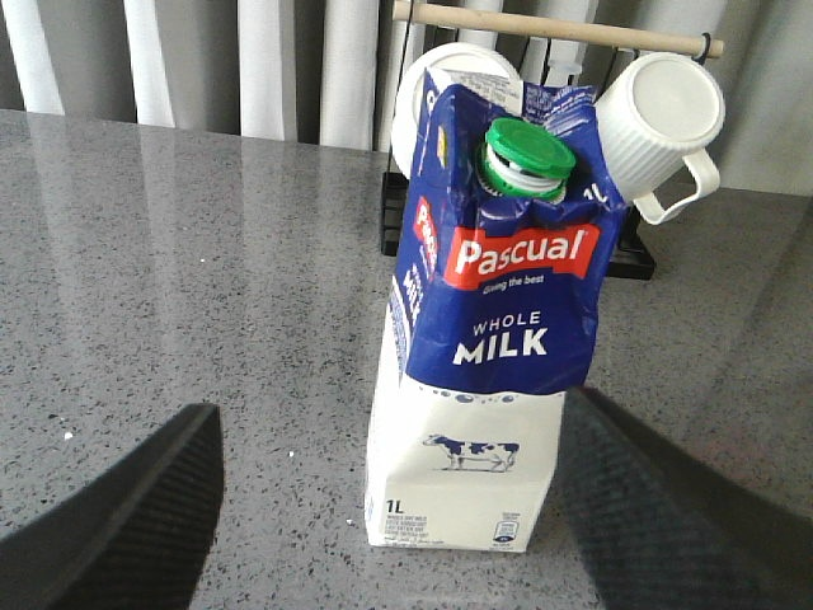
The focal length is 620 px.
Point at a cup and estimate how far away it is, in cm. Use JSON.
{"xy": [662, 111], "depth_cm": 41.9}
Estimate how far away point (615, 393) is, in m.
0.397
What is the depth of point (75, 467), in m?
0.308
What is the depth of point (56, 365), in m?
0.362
